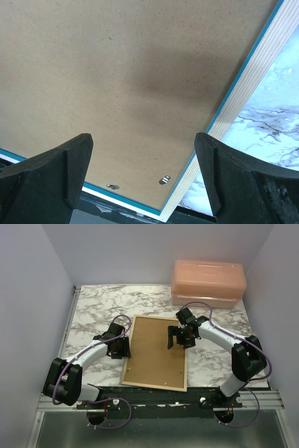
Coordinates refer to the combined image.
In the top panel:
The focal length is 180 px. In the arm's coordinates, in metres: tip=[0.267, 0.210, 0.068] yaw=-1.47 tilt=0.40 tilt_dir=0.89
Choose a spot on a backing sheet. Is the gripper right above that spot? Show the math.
Backing sheet: at (130, 70)
Where the gripper would land: (159, 104)
Error right in the image ≈ -0.029 m
Error up in the image ≈ 0.035 m
Image right, in the arm's axes = (cos(yaw), sin(yaw)) = (cos(-1.47), sin(-1.47)) = (0.101, -0.995)
Image up, in the arm's axes = (-sin(yaw), cos(yaw)) = (0.995, 0.101)
Move = error right × image right + error up × image up = -0.029 × (0.101, -0.995) + 0.035 × (0.995, 0.101) = (0.032, 0.032) m
Target = tip + move = (0.267, 0.210) + (0.032, 0.032) = (0.299, 0.242) m
Length of the move = √(0.032² + 0.032²) = 0.045 m
Lined up (within 0.02 m)? 0.045 ≥ 0.02, so no
